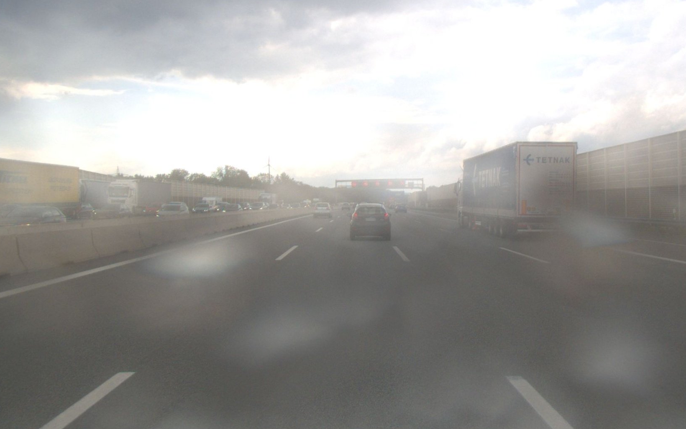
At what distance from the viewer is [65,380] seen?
5.91m

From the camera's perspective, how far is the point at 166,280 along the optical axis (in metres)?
13.4

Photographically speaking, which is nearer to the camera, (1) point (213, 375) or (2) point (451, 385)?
(2) point (451, 385)

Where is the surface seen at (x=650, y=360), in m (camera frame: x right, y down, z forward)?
(3.05, 1.38, 6.63)

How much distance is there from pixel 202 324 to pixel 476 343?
3.40 m

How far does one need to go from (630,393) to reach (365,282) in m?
7.67

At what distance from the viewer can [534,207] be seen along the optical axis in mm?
26739

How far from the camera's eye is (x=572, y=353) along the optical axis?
22.4ft

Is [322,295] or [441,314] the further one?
[322,295]

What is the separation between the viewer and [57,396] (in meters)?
5.51

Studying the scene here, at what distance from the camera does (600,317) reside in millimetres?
9175

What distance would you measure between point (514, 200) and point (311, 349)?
22201 millimetres

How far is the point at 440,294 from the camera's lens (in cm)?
1134

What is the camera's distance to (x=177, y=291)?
464 inches

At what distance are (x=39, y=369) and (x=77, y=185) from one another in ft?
157

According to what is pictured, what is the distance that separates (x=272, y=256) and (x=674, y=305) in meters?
11.4

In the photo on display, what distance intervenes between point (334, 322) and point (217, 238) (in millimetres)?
20281

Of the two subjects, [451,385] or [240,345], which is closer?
[451,385]

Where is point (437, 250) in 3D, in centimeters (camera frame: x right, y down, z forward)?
(302, 111, 2154)

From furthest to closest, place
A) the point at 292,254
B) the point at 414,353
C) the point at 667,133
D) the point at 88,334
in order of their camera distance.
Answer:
the point at 667,133 > the point at 292,254 > the point at 88,334 > the point at 414,353

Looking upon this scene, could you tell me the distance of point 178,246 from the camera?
23686 millimetres

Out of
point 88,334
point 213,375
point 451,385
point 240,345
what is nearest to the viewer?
point 451,385

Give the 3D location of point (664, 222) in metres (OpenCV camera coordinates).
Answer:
(18.23, 0.42, 37.58)
